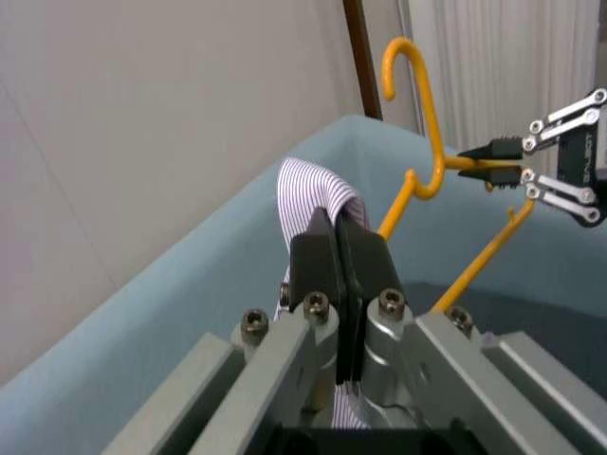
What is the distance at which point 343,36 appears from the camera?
2.957ft

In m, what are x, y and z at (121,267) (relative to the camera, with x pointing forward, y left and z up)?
(0.637, 0.374, -0.059)

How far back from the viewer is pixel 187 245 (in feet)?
1.96

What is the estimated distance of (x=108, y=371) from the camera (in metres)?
0.50

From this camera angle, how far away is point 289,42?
789mm

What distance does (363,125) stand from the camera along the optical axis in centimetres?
77.8

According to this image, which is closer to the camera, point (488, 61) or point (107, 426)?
point (107, 426)

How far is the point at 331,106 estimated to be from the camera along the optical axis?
915 mm

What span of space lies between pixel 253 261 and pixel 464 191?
44.5 cm

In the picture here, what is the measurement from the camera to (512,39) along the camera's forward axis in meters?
0.84

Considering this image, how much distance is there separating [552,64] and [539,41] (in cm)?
5.9

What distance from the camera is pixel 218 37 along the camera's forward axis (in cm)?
67.9

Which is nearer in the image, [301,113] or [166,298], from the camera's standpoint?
[166,298]

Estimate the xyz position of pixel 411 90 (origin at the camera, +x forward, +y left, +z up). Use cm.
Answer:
(113.5, -41.1, 38.9)

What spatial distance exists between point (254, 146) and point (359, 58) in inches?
13.02

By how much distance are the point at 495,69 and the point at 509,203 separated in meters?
0.51

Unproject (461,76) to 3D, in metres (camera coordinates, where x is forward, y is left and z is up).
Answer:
(0.948, -0.501, 0.359)

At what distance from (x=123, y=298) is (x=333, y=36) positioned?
73.2 centimetres

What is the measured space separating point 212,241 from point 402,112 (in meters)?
0.83

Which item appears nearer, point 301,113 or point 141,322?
point 141,322

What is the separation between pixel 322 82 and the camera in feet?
2.89
